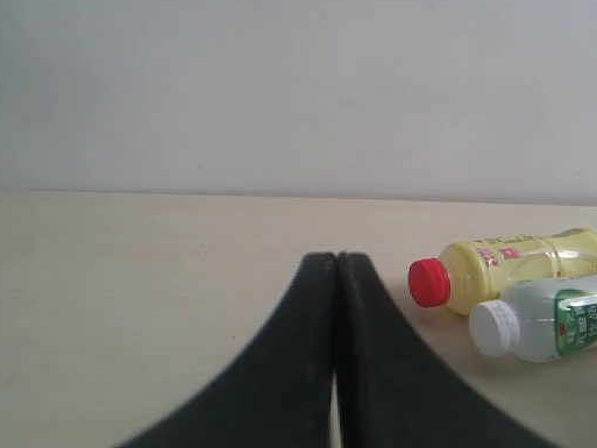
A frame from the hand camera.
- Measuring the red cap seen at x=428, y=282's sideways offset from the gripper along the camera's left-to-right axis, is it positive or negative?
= positive
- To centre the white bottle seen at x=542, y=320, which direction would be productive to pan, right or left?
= right
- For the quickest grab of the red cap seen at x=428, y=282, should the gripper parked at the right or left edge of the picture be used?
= right
